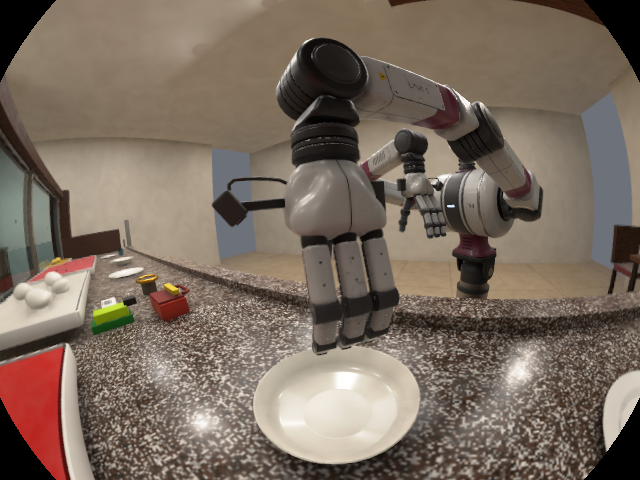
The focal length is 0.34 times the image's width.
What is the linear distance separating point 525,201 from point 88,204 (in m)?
5.374

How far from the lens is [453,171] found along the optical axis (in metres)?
3.573

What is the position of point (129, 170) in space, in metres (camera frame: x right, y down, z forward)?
(-3.982, -1.453, 3.077)

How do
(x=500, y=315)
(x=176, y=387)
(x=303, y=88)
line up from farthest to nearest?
(x=500, y=315) → (x=176, y=387) → (x=303, y=88)

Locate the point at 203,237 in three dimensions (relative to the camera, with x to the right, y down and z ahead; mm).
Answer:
(-2910, -62, 4835)

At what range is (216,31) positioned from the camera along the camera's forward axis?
1.290 m

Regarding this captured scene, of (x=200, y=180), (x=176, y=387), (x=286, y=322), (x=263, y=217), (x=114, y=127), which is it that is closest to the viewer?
(x=176, y=387)

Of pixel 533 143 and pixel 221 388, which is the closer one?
pixel 221 388

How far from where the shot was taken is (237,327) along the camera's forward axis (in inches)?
18.45

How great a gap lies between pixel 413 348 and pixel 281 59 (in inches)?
122.90

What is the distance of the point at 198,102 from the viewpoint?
2676 mm

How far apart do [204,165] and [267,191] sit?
6.781 ft

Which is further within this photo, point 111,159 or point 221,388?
point 111,159

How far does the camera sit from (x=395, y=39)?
1635 mm

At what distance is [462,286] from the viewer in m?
0.697

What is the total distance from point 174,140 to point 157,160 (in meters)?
0.674

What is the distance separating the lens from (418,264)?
13.103ft

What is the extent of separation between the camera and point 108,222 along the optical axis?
277.5 centimetres

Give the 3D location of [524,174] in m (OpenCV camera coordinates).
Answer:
(0.475, -0.152, 0.321)

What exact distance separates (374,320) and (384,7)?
2387 mm

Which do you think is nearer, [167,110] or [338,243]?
[338,243]

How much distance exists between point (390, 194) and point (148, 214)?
15.922 feet

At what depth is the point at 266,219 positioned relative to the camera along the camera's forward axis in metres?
6.382
